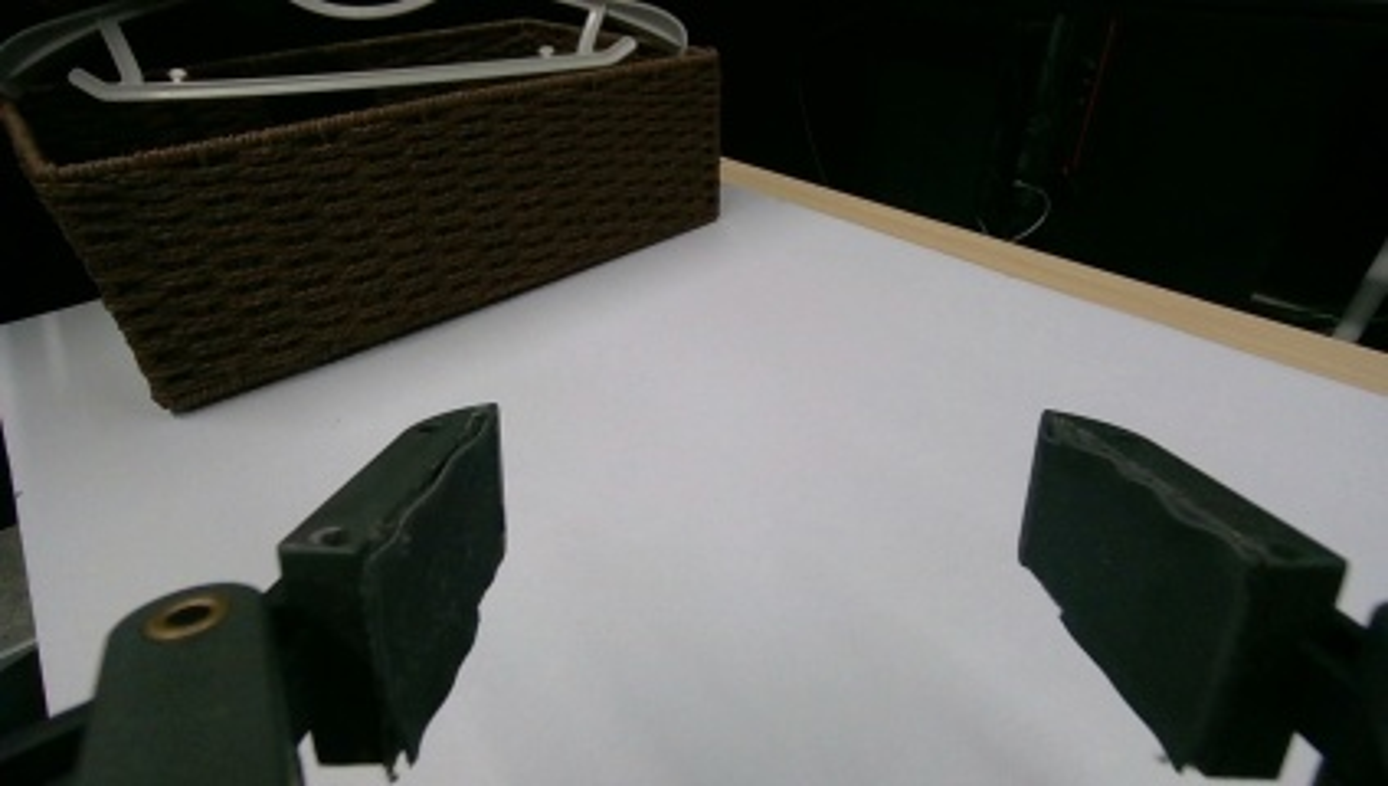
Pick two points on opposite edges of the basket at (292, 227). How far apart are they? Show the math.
Actual span ≈ 37.7 cm
Edges: (77, 253), (717, 206)
Span in pixels = √((717 - 77)² + (253 - 206)²) = 642 px
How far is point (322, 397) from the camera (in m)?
0.373
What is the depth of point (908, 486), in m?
0.305
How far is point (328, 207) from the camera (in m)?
0.362
